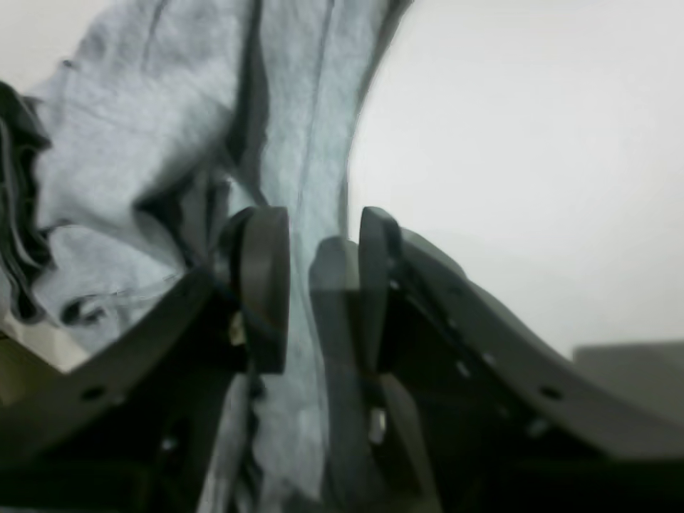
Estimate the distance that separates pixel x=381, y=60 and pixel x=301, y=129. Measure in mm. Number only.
36

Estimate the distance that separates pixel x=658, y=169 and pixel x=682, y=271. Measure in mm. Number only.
25

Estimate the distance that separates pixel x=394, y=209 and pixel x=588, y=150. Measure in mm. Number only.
58

